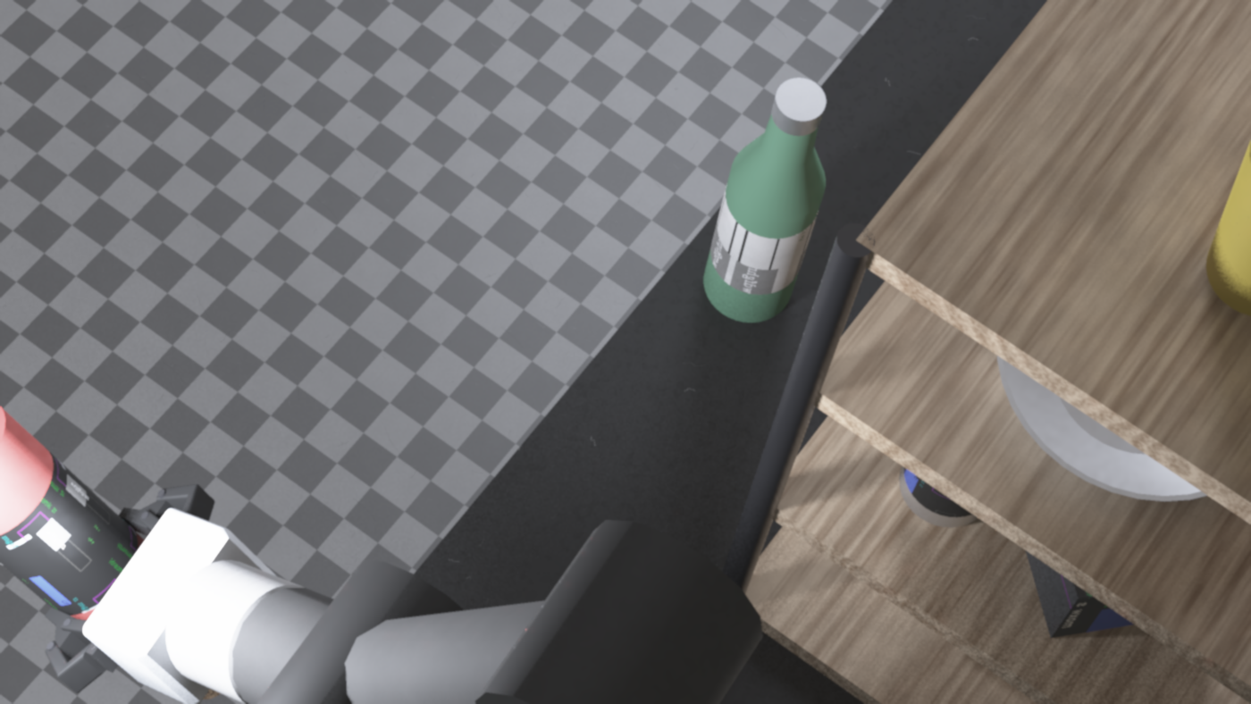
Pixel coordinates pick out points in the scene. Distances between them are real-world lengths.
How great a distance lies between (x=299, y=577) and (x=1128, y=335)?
133.1 centimetres

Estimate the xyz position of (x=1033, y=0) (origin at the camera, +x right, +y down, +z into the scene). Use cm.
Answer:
(29.3, -25.3, 186.5)

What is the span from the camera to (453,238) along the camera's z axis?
8.454ft

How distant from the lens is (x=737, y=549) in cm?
153.7

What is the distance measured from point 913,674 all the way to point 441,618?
519 millimetres

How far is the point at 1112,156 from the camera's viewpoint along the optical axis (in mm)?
1245

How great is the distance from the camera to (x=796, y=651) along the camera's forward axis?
1.620 meters

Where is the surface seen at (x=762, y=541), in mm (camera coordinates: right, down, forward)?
(80, 111, 1523)

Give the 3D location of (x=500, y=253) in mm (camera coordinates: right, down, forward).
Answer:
(-124, -98, 2575)

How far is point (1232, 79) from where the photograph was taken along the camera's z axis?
1.272 meters

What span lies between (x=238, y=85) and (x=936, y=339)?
1.408 metres

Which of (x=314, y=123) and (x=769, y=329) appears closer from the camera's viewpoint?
(x=769, y=329)

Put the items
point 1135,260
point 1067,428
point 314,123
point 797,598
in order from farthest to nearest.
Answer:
point 314,123, point 797,598, point 1067,428, point 1135,260

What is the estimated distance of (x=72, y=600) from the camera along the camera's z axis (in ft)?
4.520

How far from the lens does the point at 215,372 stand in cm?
248.8

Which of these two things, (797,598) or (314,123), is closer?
(797,598)

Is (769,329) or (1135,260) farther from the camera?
(769,329)

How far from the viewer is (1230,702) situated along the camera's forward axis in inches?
57.29

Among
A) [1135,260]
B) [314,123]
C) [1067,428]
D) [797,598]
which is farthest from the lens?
[314,123]

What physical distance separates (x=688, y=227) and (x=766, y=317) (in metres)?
0.890

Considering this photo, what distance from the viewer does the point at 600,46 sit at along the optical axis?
8.841ft

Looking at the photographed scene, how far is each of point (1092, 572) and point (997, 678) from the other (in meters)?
0.311

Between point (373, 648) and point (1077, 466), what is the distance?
0.374 meters
